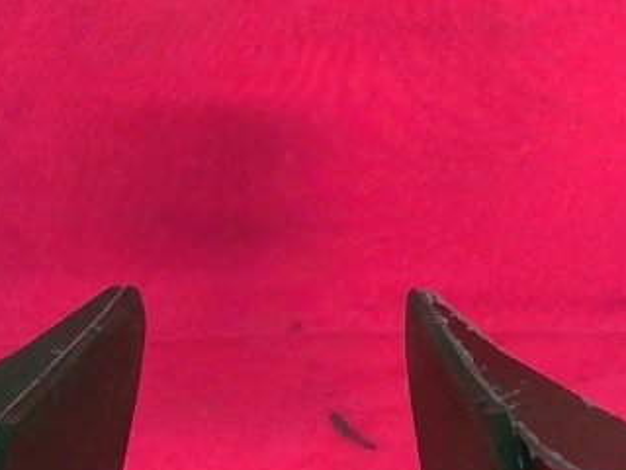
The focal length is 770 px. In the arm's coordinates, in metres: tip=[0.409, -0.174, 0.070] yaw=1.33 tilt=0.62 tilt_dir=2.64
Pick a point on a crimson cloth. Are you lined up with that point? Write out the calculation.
Crimson cloth: pixel (2, 73)
Going straight down, the gripper lands at: (242, 223)
Offset right in the picture ≈ -0.055 m
Offset up in the picture ≈ 0.039 m
Picture right, in the arm's axes = (cos(yaw), sin(yaw)) = (cos(1.33), sin(1.33)) = (0.238, 0.971)
Picture up, in the arm's axes = (-sin(yaw), cos(yaw)) = (-0.971, 0.238)
Move = offset right · picture right + offset up · picture up = -0.055 · (0.238, 0.971) + 0.039 · (-0.971, 0.238) = (-0.051, -0.044) m
New position = tip + move = (0.409, -0.174) + (-0.051, -0.044) = (0.358, -0.218) m
Distance to move = √((-0.051)² + (-0.044)²) = 0.067 m
Lined up (within 0.02 m)? 0.067 ≥ 0.02, so no
